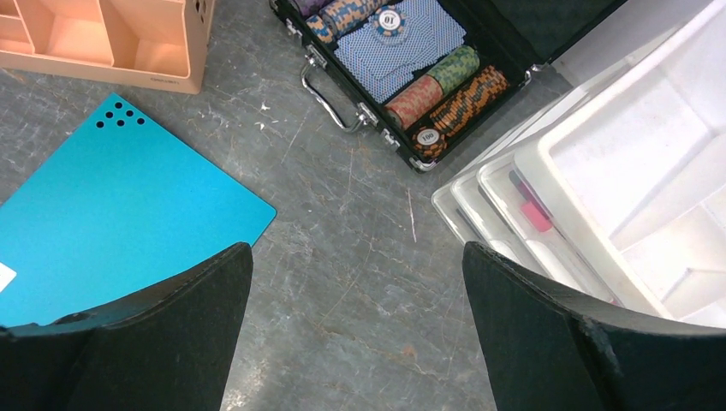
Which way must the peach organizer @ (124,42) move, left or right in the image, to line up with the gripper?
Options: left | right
right
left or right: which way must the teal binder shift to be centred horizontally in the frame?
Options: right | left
right
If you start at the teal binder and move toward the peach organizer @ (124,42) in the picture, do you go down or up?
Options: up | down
up
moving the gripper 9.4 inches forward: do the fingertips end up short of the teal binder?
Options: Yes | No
No
